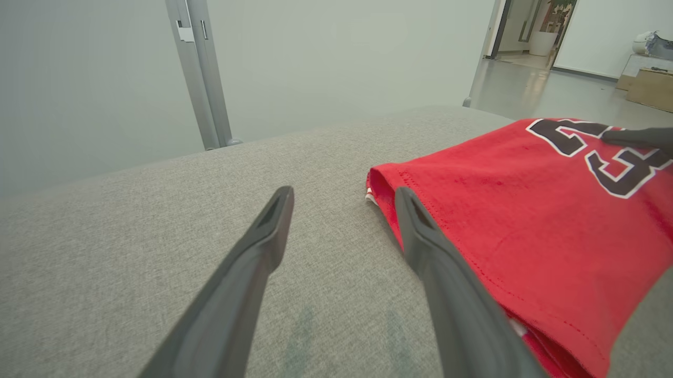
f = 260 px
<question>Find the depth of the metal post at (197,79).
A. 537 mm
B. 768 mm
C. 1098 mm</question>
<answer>A.</answer>
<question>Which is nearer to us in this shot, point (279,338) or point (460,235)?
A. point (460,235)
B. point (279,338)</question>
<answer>B.</answer>
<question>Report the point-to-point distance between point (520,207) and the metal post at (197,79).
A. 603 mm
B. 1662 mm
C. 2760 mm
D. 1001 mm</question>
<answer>A.</answer>
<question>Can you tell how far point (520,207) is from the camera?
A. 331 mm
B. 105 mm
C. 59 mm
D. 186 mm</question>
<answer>D.</answer>
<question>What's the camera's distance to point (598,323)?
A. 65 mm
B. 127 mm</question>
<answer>B.</answer>
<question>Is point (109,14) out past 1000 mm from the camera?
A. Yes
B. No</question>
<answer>B.</answer>
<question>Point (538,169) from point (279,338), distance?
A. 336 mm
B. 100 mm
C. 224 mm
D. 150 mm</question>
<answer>C.</answer>
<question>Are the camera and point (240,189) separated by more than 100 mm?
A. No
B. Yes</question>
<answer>B.</answer>
